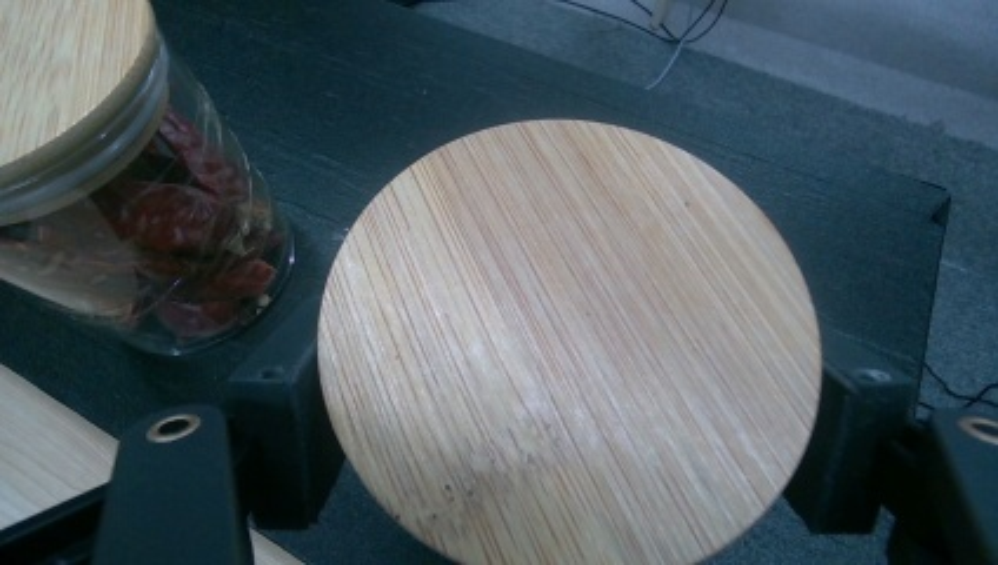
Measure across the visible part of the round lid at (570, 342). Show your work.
True size: about 6.5 cm
Opposite edges: (318, 342), (820, 342)
Apparent size = 820 - 318 = 502 px
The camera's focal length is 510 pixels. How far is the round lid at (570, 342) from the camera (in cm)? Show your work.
Depth = focal length * true size / apparent size = 510 * 6.5 / 502 = 6.6 cm
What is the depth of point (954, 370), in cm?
101.3
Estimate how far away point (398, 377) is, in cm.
6.5
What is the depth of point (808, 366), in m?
0.06
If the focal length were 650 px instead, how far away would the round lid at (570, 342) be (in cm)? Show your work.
Depth = focal length * true size / apparent size = 650 * 6.5 / 502 = 8.4 cm
